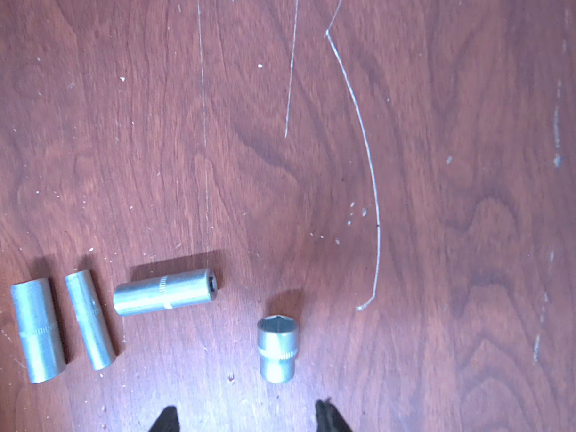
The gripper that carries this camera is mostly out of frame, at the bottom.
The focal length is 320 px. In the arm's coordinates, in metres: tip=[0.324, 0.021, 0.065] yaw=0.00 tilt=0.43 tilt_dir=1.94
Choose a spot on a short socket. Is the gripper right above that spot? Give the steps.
Short socket: at (278, 329)
Going straight down, the gripper lands at: (272, 368)
Gap right in the image ≈ 0.002 m
Gap up in the image ≈ 0.016 m
Image right, in the arm's axes = (cos(yaw), sin(yaw)) = (cos(0.00), sin(0.00)) = (1.000, 0.000)
Image up, in the arm's axes = (-sin(yaw), cos(yaw)) = (0.000, 1.000)
Move = gap right * image right + gap up * image up = 0.002 * (1.000, 0.000) + 0.016 * (0.000, 1.000) = (0.002, 0.016) m
Target = tip + move = (0.324, 0.021) + (0.002, 0.016) = (0.326, 0.037) m
Length of the move = sqrt(0.002^2 + 0.016^2) = 0.016 m
Lined up (within 0.02 m)? 0.016 < 0.02, so yes
